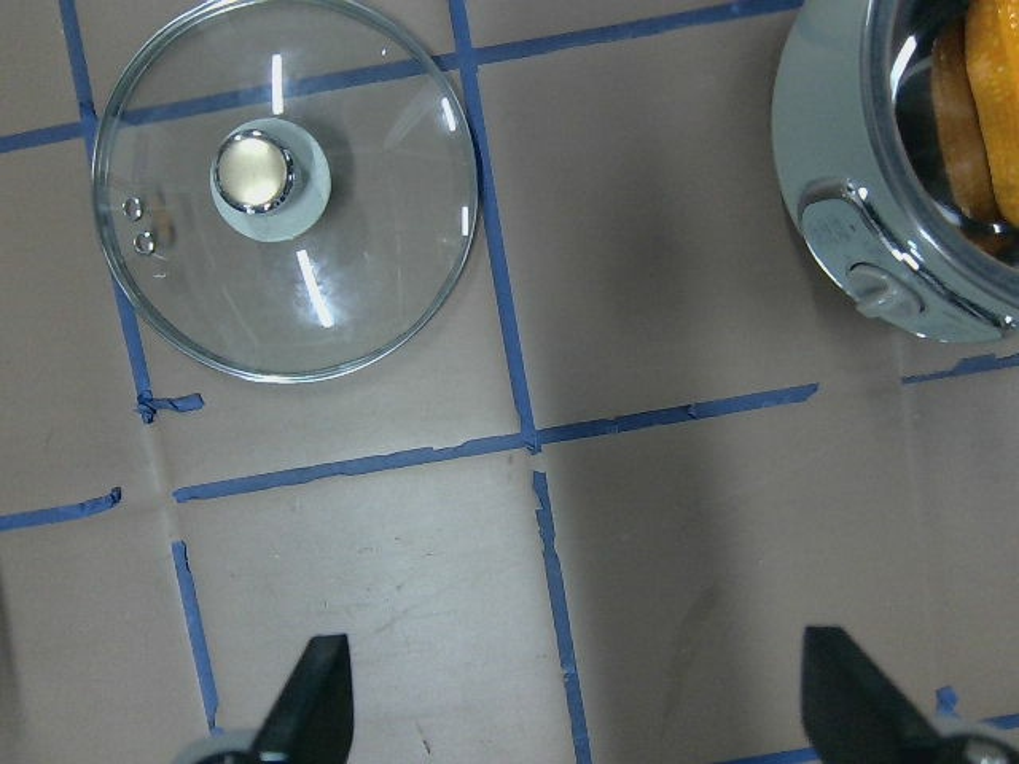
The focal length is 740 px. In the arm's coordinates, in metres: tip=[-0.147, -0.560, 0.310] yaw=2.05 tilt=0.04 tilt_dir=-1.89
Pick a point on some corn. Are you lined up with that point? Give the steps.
Corn: pixel (989, 35)
Spot straight below the gripper: (546, 435)
Gap right in the picture: about 0.227 m
Gap up in the picture: about 0.215 m
Picture right, in the arm's axes = (cos(yaw), sin(yaw)) = (cos(2.05), sin(2.05)) = (-0.461, 0.887)
Picture up, in the arm's axes = (-sin(yaw), cos(yaw)) = (-0.887, -0.461)
Move = gap right * picture right + gap up * picture up = 0.227 * (-0.461, 0.887) + 0.215 * (-0.887, -0.461) = (-0.295, 0.102) m
Goal = tip + move = (-0.147, -0.560) + (-0.295, 0.102) = (-0.442, -0.458) m
Length of the move = sqrt((-0.295)^2 + 0.102^2) = 0.312 m
Lined up (within 0.02 m)? 0.312 >= 0.02, so no
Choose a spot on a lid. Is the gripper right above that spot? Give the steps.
Lid: pixel (284, 174)
Spot straight below the gripper: (546, 435)
Gap right in the picture: about -0.145 m
Gap up in the picture: about 0.157 m
Picture right, in the arm's axes = (cos(yaw), sin(yaw)) = (cos(2.05), sin(2.05)) = (-0.461, 0.887)
Picture up, in the arm's axes = (-sin(yaw), cos(yaw)) = (-0.887, -0.461)
Move = gap right * picture right + gap up * picture up = -0.145 * (-0.461, 0.887) + 0.157 * (-0.887, -0.461) = (-0.072, -0.201) m
Goal = tip + move = (-0.147, -0.560) + (-0.072, -0.201) = (-0.219, -0.761) m
Length of the move = sqrt((-0.072)^2 + (-0.201)^2) = 0.214 m
Lined up (within 0.02 m)? 0.214 >= 0.02, so no
